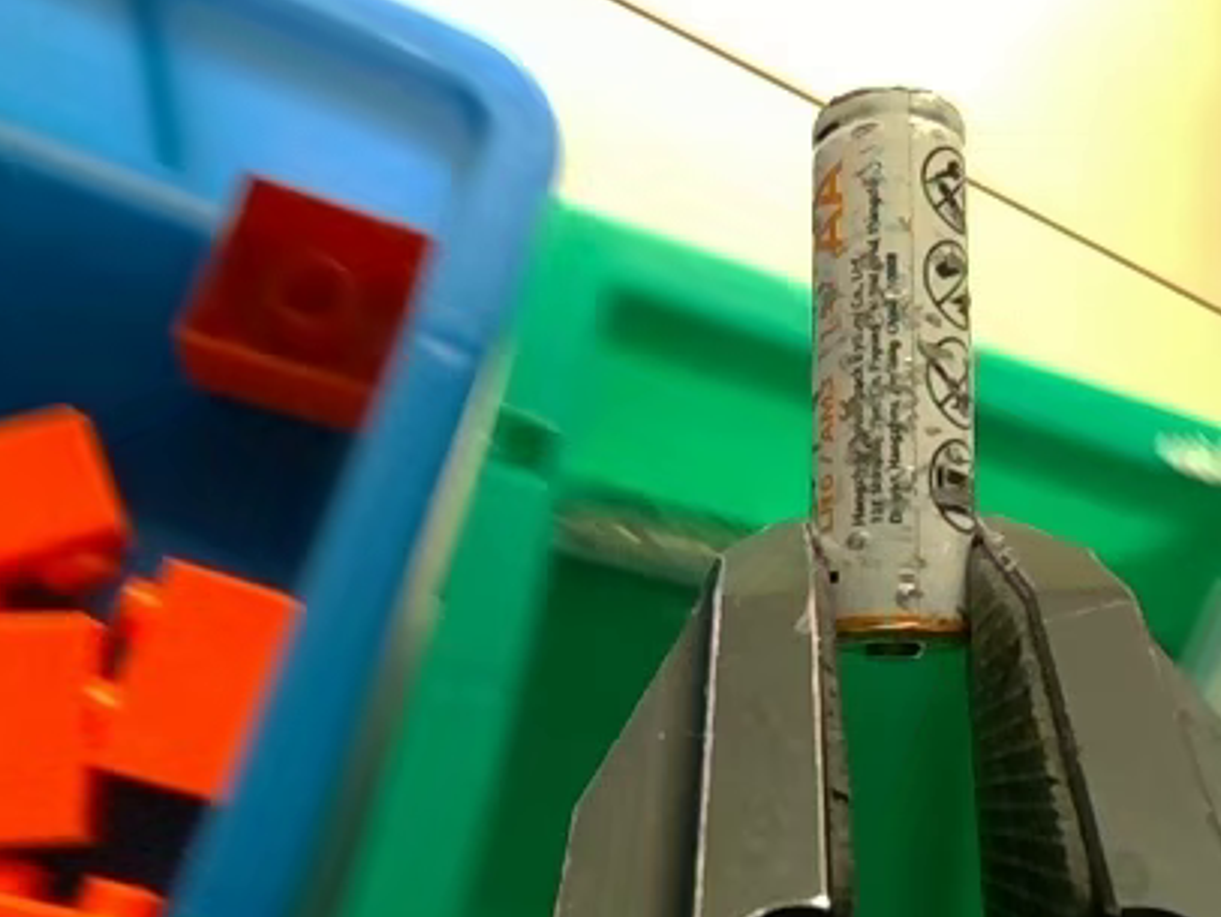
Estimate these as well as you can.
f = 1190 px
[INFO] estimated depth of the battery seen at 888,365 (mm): 100
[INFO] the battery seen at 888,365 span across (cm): 1.4
